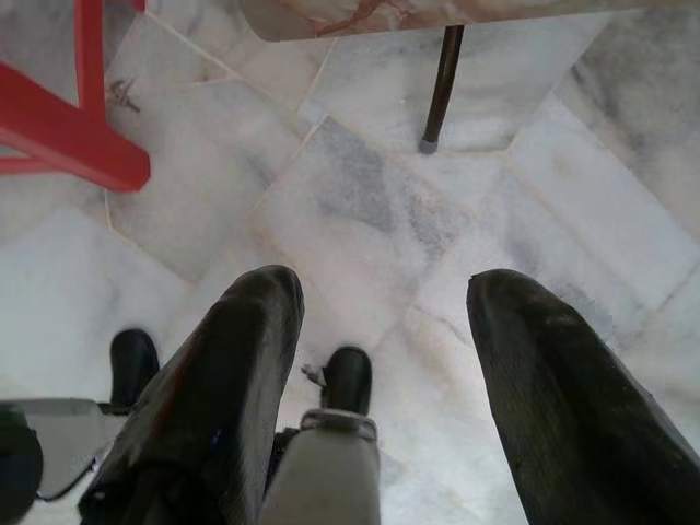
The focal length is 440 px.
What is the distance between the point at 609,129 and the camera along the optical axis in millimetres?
649

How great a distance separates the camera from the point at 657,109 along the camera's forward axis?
0.65m

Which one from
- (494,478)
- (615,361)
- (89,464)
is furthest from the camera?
(494,478)

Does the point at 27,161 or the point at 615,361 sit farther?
the point at 27,161

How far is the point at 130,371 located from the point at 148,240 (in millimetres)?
201

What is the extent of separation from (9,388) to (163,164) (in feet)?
1.42

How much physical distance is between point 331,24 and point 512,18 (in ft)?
0.55

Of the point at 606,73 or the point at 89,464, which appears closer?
the point at 89,464

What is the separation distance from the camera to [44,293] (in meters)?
0.69

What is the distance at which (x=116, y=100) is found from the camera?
2.293 feet

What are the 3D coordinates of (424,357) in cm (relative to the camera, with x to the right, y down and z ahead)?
(11.4, 15.2, 64.6)

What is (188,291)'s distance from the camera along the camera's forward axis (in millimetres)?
678

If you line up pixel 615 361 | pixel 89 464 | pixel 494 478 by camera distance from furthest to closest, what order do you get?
pixel 494 478
pixel 89 464
pixel 615 361

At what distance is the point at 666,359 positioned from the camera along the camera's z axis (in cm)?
62.9

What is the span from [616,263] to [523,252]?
0.14 m

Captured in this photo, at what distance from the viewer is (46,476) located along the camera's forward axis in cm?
42.5

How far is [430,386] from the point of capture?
64.3 centimetres

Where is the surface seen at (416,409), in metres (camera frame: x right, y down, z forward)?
(0.100, 0.229, 0.643)

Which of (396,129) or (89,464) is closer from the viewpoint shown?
(89,464)

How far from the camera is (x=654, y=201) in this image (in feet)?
2.10

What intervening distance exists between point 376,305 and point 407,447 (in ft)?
0.70

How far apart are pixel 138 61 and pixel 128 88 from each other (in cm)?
4.5

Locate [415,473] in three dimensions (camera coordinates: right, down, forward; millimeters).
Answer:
(99, 322, 639)
